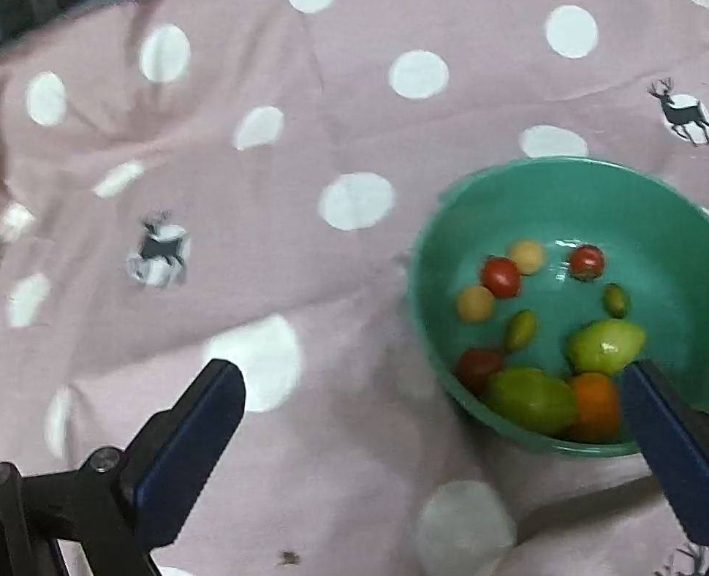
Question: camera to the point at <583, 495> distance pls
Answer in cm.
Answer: Close to 21.7cm.

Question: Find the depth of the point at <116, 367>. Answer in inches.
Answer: 12.1in.

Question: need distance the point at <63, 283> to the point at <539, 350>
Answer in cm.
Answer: About 45.1cm.

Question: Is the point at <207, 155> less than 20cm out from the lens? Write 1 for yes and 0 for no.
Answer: 0

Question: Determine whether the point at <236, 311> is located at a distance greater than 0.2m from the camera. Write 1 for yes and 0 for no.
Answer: 1

